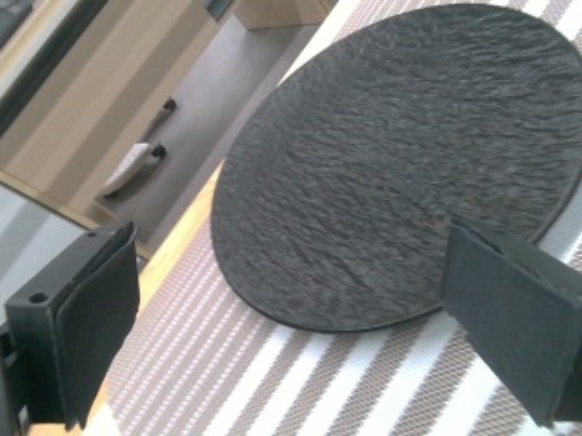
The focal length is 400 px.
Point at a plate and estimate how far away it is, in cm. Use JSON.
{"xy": [410, 155], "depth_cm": 21.2}
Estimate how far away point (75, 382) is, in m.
0.069
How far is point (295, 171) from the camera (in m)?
0.258
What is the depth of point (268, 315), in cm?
19.9
